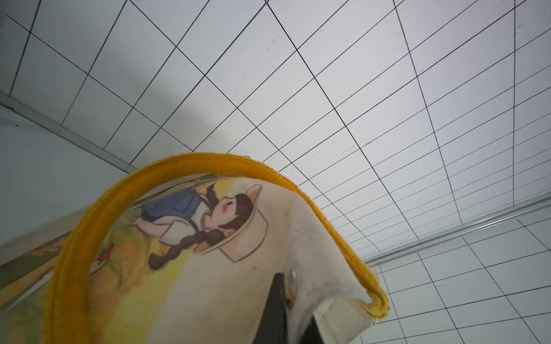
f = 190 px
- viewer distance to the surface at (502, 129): 47.5 cm
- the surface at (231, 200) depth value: 13.6 cm
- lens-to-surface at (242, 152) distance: 47.9 cm
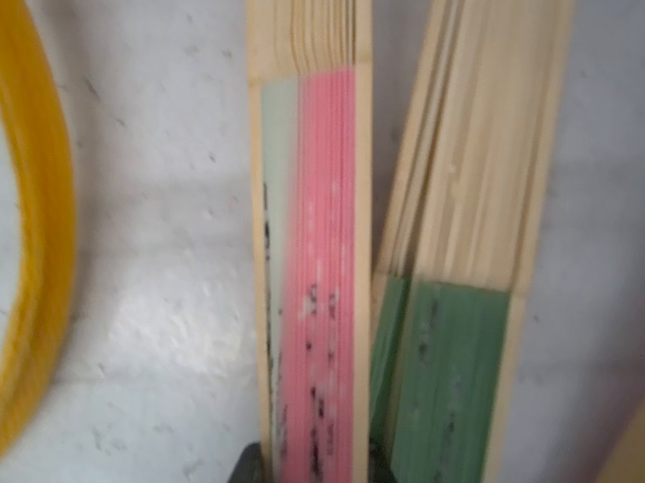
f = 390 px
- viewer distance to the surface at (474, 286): 7.8 cm
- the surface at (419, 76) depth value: 7.8 cm
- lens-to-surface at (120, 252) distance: 9.3 cm
